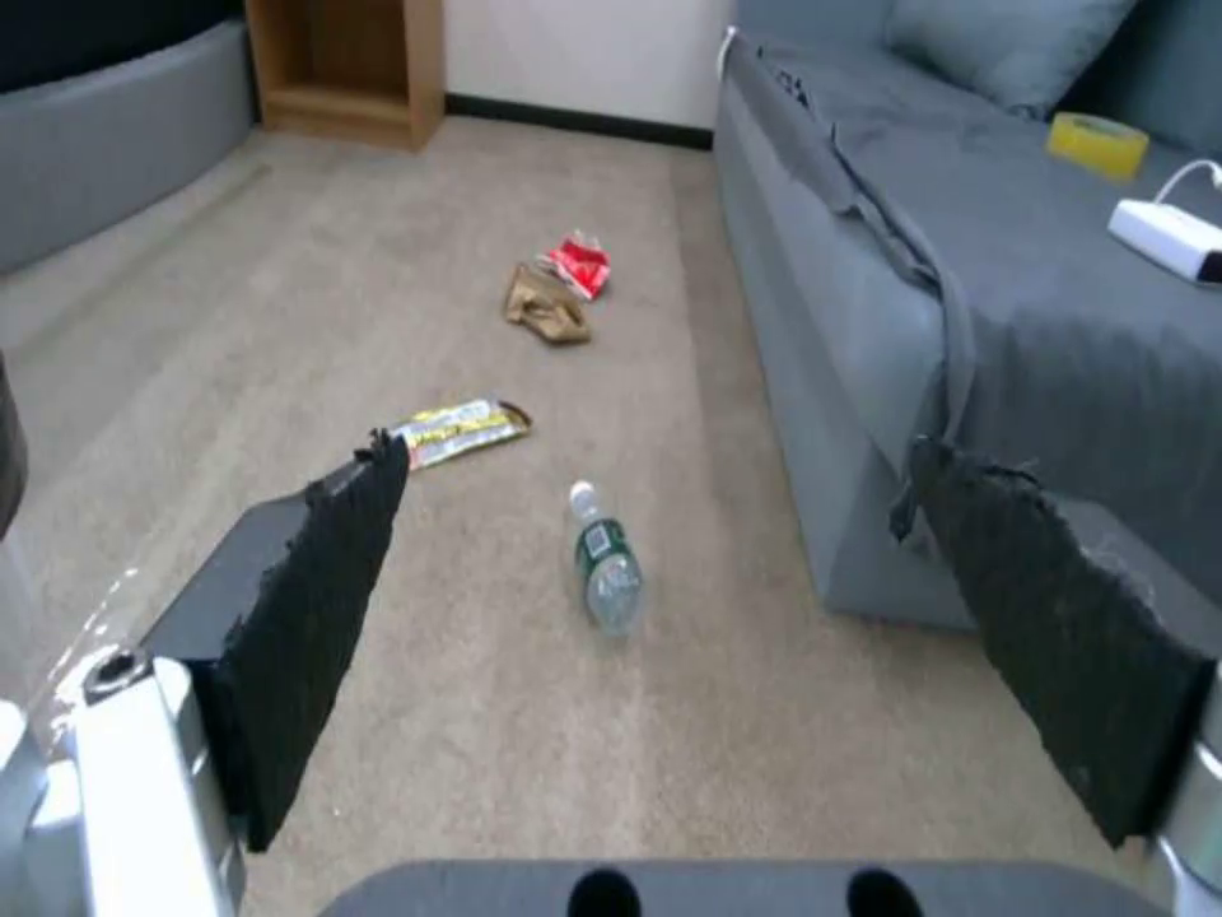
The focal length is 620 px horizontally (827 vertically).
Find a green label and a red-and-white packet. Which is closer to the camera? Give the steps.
Green label: pixel (605, 539), depth ≈ 66.1 cm
Red-and-white packet: pixel (579, 263), depth ≈ 119.9 cm
Compare the depths: 66.1 < 119.9
Closer: green label
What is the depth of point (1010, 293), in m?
0.522
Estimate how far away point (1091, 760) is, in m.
0.086
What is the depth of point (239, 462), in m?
0.775
